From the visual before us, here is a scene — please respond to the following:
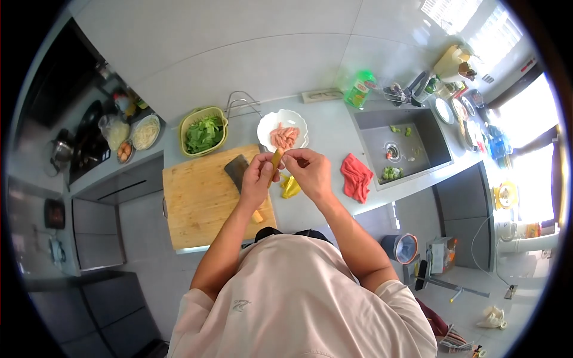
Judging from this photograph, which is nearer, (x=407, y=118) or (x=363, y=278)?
(x=363, y=278)

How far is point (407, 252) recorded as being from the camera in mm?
1197

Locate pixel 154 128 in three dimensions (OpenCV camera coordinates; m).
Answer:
(-0.642, -0.257, 0.702)

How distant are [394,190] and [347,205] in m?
0.249

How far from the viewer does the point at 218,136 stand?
2.232ft

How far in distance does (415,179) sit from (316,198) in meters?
0.666

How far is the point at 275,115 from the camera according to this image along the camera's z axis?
0.732m

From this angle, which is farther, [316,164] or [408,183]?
[408,183]

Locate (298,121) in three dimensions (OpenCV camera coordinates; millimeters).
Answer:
(52, -246, 727)

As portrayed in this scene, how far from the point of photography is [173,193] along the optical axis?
655mm

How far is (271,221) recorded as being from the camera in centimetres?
64.9

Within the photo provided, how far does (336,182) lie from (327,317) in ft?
1.849

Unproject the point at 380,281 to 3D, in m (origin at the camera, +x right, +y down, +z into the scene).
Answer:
(0.218, 0.230, 0.333)

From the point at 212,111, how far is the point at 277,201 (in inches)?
18.49

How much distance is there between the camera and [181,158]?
2.512ft

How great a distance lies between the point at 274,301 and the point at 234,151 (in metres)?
0.604

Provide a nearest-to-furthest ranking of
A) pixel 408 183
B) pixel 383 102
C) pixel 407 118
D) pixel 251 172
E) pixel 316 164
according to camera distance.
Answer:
pixel 316 164 → pixel 251 172 → pixel 408 183 → pixel 383 102 → pixel 407 118

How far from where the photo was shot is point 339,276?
1.070ft

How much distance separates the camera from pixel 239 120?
75.1 centimetres

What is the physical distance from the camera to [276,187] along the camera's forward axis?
2.263 ft

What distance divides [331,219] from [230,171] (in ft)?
1.473

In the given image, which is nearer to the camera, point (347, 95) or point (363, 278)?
point (363, 278)

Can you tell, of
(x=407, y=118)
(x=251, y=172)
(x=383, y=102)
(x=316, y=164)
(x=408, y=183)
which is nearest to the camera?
(x=316, y=164)
